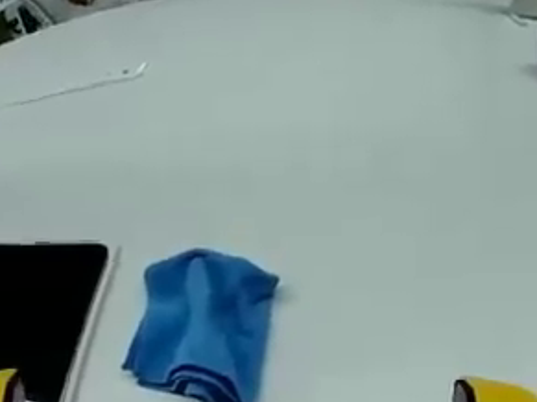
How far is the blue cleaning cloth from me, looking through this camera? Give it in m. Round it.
Around 0.20 m.
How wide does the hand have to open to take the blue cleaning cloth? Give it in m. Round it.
About 0.08 m, judging by the image.
